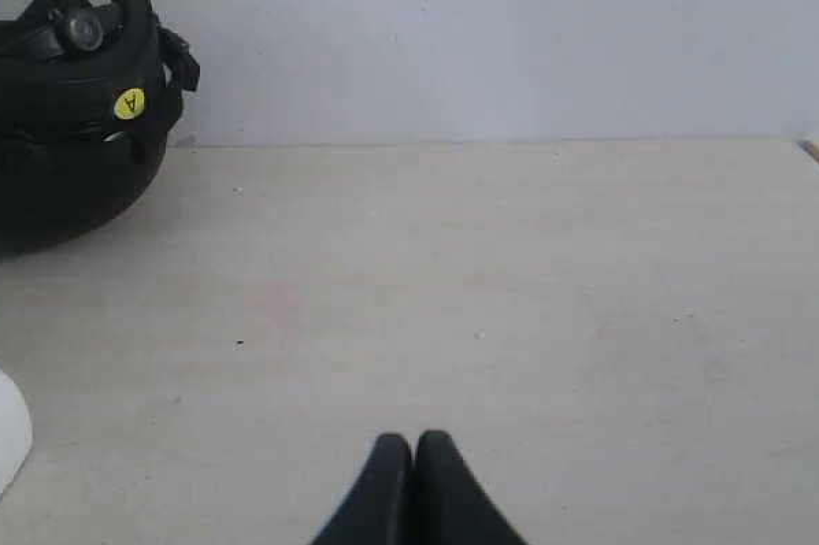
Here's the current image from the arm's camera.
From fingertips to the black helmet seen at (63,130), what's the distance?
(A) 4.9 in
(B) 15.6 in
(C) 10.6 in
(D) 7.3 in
B
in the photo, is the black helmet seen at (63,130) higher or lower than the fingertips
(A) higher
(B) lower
A
